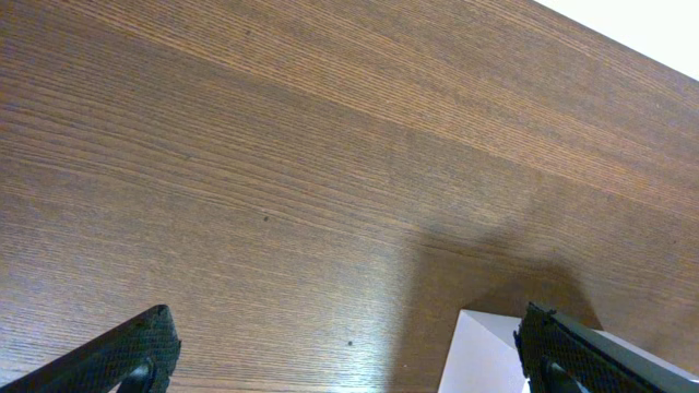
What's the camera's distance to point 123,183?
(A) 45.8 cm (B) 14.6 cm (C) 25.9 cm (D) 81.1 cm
C
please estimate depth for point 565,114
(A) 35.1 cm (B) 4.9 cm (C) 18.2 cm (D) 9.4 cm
A
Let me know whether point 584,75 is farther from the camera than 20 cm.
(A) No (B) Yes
B
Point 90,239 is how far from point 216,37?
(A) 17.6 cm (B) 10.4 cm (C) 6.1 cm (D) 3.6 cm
A
